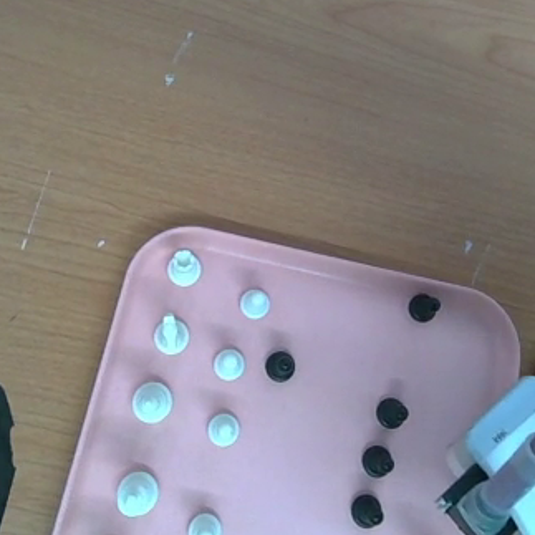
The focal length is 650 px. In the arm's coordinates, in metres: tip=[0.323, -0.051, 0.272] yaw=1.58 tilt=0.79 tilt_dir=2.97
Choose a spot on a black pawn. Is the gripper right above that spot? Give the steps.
Black pawn: at (366, 509)
Where the gripper would land: (220, 425)
Error right in the picture ≈ 0.076 m
Error up in the picture ≈ -0.040 m
Picture right, in the arm's axes = (cos(yaw), sin(yaw)) = (cos(1.58), sin(1.58)) = (-0.009, 1.000)
Picture up, in the arm's axes = (-sin(yaw), cos(yaw)) = (-1.000, -0.009)
Move = error right × picture right + error up × picture up = 0.076 × (-0.009, 1.000) + (-0.040) × (-1.000, -0.009) = (0.039, 0.076) m
New position = tip + move = (0.323, -0.051) + (0.039, 0.076) = (0.362, 0.025) m
Distance to move = √(0.039² + 0.076²) = 0.085 m
Lined up (within 0.02 m)? 0.085 ≥ 0.02, so no
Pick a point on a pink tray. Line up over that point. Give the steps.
Pink tray: at (282, 489)
Where the gripper would land: (220, 425)
Error right in the picture ≈ 0.033 m
Error up in the picture ≈ -0.030 m
Picture right, in the arm's axes = (cos(yaw), sin(yaw)) = (cos(1.58), sin(1.58)) = (-0.009, 1.000)
Picture up, in the arm's axes = (-sin(yaw), cos(yaw)) = (-1.000, -0.009)
Move = error right × picture right + error up × picture up = 0.033 × (-0.009, 1.000) + (-0.030) × (-1.000, -0.009) = (0.030, 0.033) m
New position = tip + move = (0.323, -0.051) + (0.030, 0.033) = (0.353, -0.018) m
Distance to move = √(0.030² + 0.033²) = 0.045 m
Lined up to begin with (within 0.02 m)? 0.045 ≥ 0.02, so no
